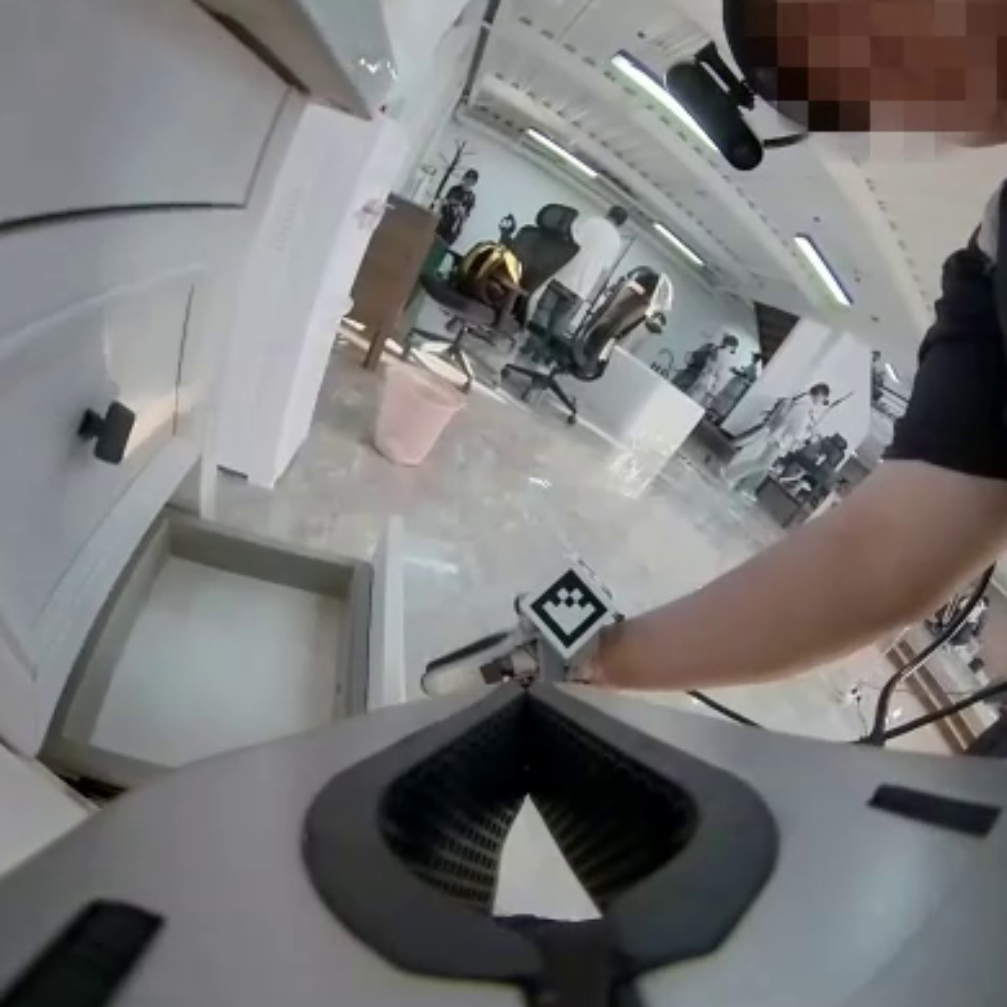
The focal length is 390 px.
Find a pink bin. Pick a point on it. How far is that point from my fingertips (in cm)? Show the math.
Where the fingertips would meet: at (551, 675), depth ≈ 11.0 cm
Pink bin: at (414, 404), depth ≈ 117.8 cm
Ahead = object depth − fingertip depth = 117.8 − 11.0 = 106.8 cm
Right of the fingertips ≈ -35.2 cm
Down from the fingertips ≈ -34.2 cm
Total distance = √(ahead² + right² + down²) = √(106.8² + (-35.2)² + (-34.2)²) = 117.5 cm
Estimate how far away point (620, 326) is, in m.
2.467
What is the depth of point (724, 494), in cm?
391.9
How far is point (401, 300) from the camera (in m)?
1.583
